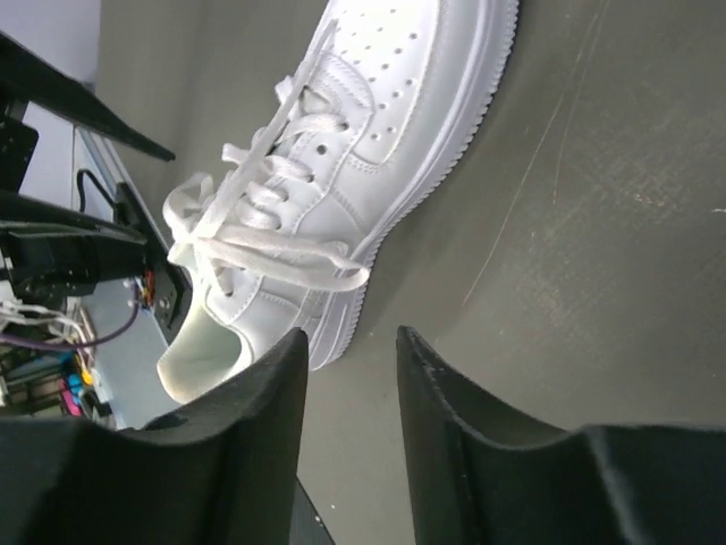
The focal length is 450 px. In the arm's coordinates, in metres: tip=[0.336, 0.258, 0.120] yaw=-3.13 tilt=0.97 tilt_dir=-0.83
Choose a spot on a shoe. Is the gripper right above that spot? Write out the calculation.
Shoe: at (339, 170)
Where the gripper would land: (500, 286)
Offset right in the image ≈ -0.043 m
Offset up in the image ≈ 0.055 m
Image right, in the arm's axes = (cos(yaw), sin(yaw)) = (cos(-3.13), sin(-3.13)) = (-1.000, -0.012)
Image up, in the arm's axes = (-sin(yaw), cos(yaw)) = (0.012, -1.000)
Move = offset right × image right + offset up × image up = -0.043 × (-1.000, -0.012) + 0.055 × (0.012, -1.000) = (0.044, -0.054) m
New position = tip + move = (0.336, 0.258) + (0.044, -0.054) = (0.380, 0.204) m
Distance to move = √(0.044² + (-0.054)²) = 0.070 m
Lined up (within 0.02 m)? 0.070 ≥ 0.02, so no
